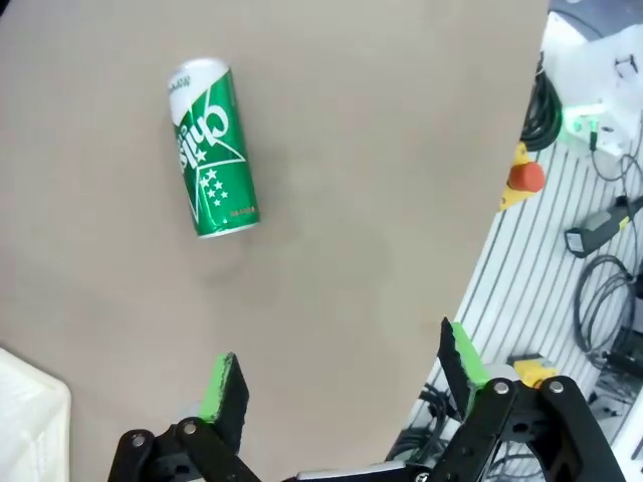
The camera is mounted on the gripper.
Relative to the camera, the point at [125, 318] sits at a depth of 11.5 inches.
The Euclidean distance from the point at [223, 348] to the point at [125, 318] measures 3.7 inches.
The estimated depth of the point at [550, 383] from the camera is 3.5 inches.
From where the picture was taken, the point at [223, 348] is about 12.1 inches away.
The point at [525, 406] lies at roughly 3.5 inches from the camera.
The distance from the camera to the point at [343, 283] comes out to 12.4 inches.
